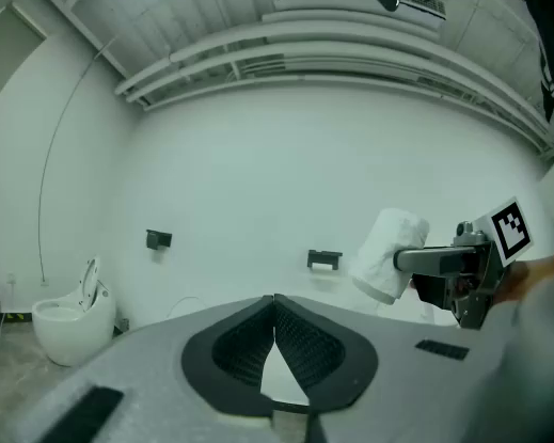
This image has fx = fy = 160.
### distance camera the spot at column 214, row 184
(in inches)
~41.8 inches

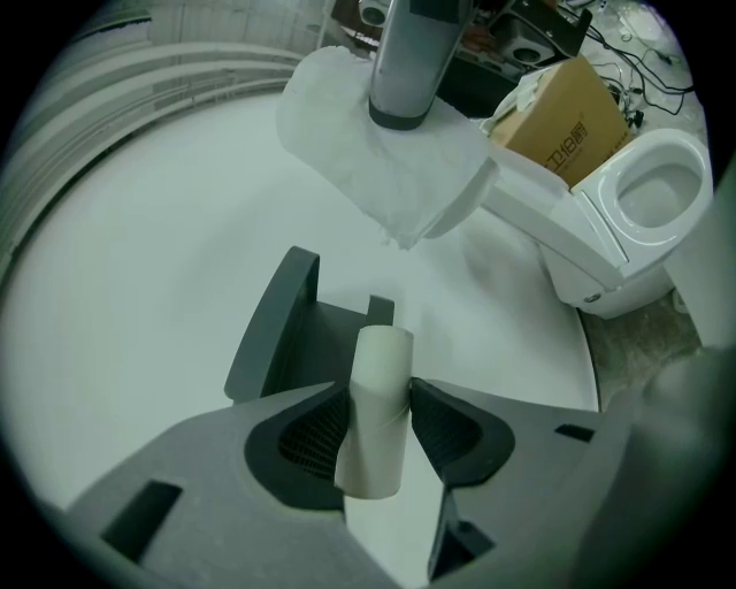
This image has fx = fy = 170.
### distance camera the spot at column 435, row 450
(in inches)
~2.6 inches

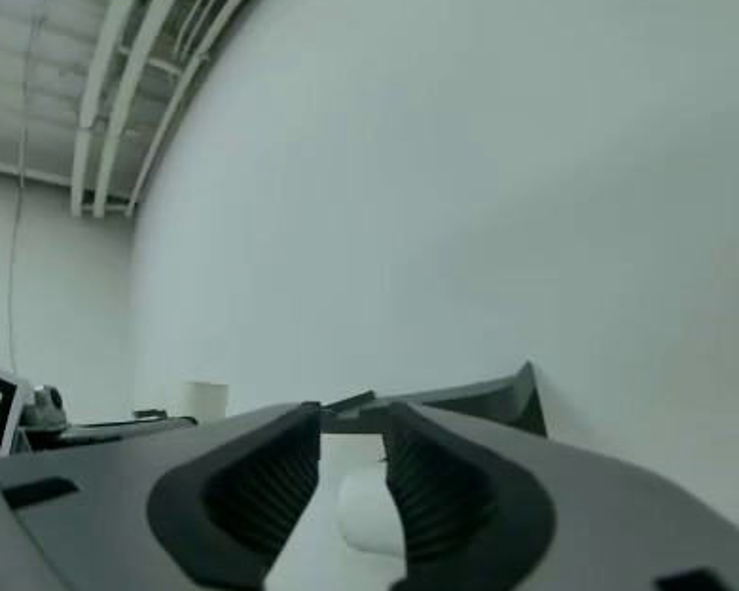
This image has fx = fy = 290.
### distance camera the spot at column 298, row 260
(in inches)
~16.3 inches

